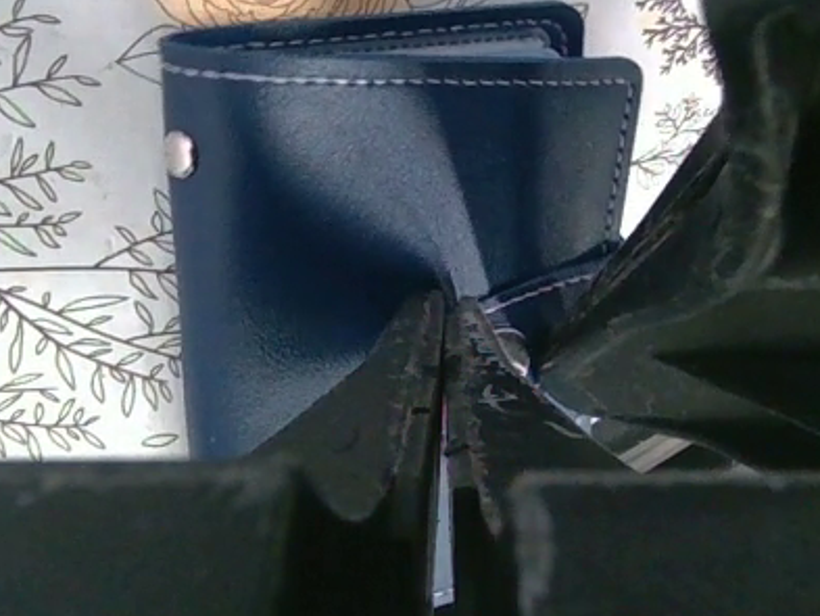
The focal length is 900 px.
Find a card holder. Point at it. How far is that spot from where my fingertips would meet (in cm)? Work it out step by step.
Where the fingertips would meet: pixel (439, 315), depth: about 14.9 cm
Card holder: pixel (401, 145), depth: about 14.0 cm
Forward = object depth - fingertip depth = 14.0 - 14.9 = -0.9 cm
Right of the fingertips: about -0.6 cm
Down from the fingertips: about -2.7 cm
Distance = sqrt(forward^2 + right^2 + down^2) = sqrt((-0.9)^2 + (-0.6)^2 + (-2.7)^2) = 2.9 cm
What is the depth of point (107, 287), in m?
0.142
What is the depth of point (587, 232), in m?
0.162
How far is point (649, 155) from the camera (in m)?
0.177
